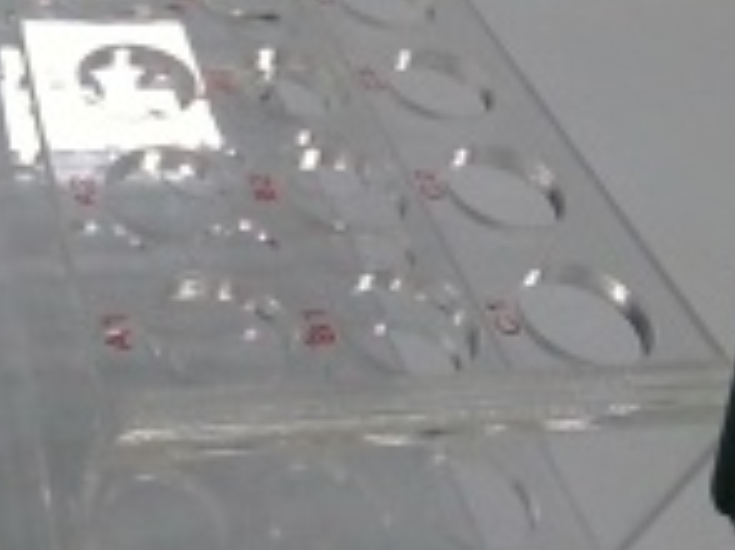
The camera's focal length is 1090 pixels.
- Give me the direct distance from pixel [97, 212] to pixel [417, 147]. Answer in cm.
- about 5.1 cm
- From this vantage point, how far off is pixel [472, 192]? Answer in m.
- about 0.160 m
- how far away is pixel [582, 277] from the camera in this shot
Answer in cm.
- about 15.4 cm
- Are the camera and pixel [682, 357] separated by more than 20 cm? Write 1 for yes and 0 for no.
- 0
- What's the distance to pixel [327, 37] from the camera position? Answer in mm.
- about 180 mm
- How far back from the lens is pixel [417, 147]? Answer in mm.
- about 163 mm
